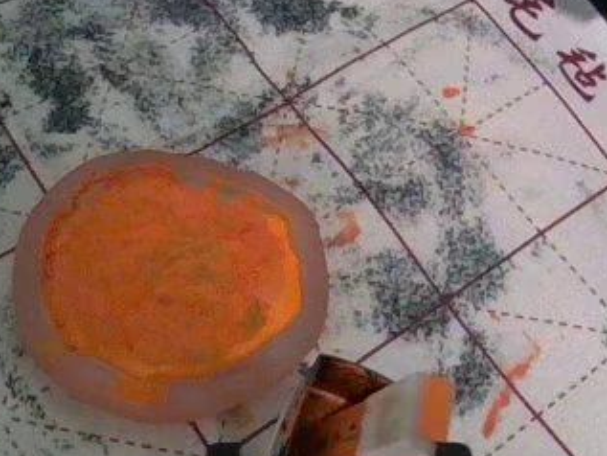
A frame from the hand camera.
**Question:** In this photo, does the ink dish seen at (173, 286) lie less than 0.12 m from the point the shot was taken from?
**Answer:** No.

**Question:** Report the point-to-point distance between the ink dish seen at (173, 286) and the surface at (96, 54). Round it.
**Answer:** Best guess: 0.11 m.

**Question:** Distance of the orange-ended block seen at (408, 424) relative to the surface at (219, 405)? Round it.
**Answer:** The distance is about 0.08 m.

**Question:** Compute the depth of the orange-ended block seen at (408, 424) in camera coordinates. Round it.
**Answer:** Estimated at 0.18 m.

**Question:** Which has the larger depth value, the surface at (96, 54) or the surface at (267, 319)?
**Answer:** The more distant is the surface at (96, 54).

